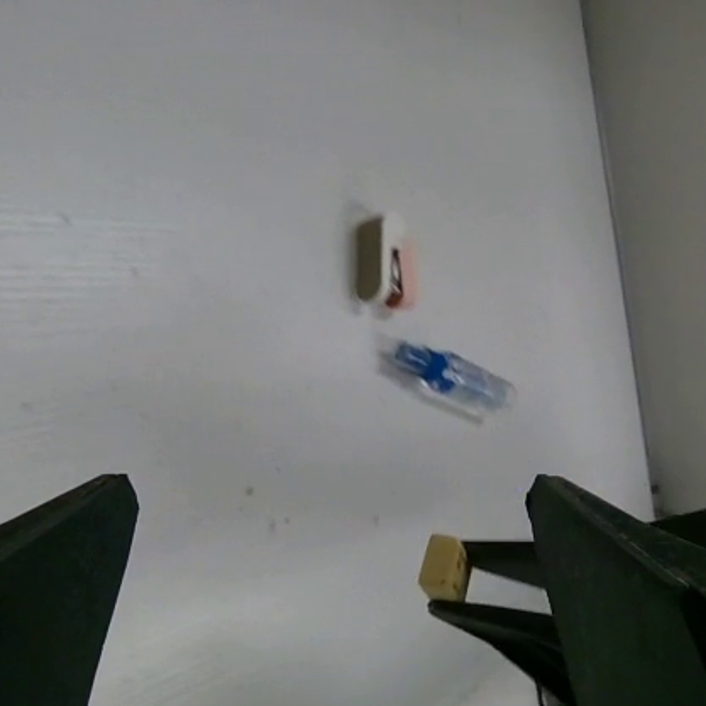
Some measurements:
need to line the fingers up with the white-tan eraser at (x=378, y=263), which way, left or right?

right

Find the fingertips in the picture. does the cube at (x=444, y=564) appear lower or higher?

lower

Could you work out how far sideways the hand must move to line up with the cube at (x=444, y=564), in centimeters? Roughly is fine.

4 cm right

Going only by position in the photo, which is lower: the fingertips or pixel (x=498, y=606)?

pixel (x=498, y=606)

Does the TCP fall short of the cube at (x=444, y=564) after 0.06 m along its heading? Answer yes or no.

no

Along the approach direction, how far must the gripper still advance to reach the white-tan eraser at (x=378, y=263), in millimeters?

278 mm

